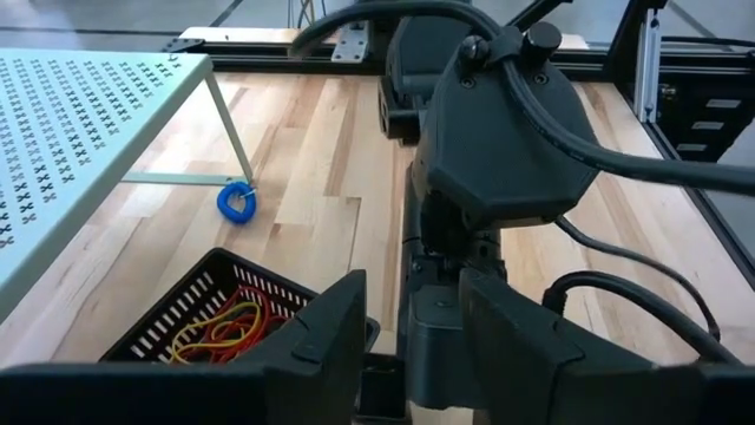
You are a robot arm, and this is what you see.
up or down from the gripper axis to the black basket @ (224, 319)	down
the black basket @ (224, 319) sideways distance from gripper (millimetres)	139 left
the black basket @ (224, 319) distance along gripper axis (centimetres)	17
